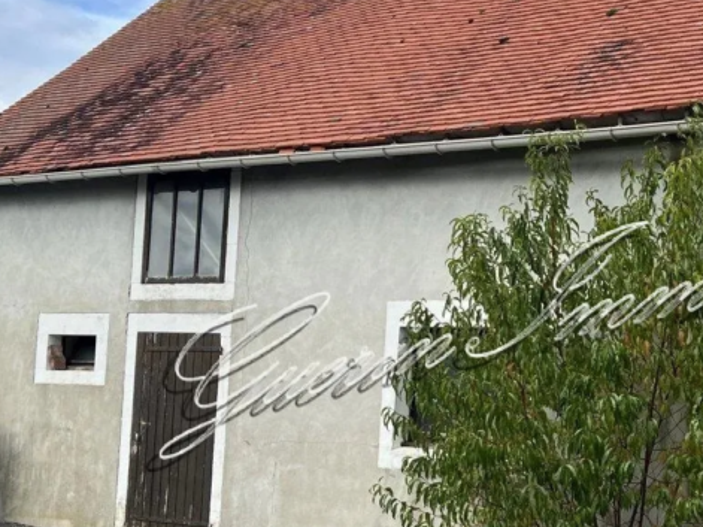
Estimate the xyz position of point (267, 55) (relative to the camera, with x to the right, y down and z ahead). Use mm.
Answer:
(-818, -2107, 12690)

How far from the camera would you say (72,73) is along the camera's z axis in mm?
14823

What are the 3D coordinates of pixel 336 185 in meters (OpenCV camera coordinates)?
(-0.11, -0.65, 10.30)

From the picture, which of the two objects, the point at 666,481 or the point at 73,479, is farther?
the point at 73,479

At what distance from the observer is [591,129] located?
8.39 m

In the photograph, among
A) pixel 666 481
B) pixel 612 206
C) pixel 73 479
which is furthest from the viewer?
pixel 73 479

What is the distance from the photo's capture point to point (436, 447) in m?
7.49

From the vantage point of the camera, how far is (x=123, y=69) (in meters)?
14.2

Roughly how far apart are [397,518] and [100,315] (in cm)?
422

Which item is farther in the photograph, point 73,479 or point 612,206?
point 73,479

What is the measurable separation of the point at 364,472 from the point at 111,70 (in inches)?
262

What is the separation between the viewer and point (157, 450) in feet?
37.3

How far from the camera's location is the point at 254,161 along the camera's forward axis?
10440mm

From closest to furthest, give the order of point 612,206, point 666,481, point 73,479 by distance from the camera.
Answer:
point 666,481, point 612,206, point 73,479

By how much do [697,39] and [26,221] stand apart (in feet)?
23.5

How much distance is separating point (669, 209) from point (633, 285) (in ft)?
1.62

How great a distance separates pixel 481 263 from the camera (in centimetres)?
744

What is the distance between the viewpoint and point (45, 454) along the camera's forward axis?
12296mm

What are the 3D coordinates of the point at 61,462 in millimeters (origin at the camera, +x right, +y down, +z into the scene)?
(-2763, 1933, 12145)

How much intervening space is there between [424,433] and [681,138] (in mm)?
2687

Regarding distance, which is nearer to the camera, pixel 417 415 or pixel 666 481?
pixel 666 481

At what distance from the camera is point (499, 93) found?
9604 millimetres

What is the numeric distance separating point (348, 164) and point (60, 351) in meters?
4.02
